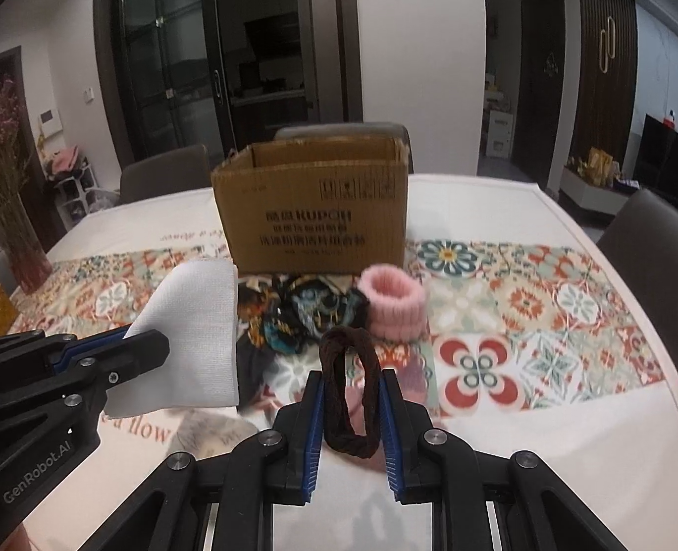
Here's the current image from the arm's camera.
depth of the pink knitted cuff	0.283m
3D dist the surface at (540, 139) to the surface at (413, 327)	3.123m
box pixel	(314, 206)
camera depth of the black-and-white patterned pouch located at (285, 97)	Black-and-white patterned pouch not found
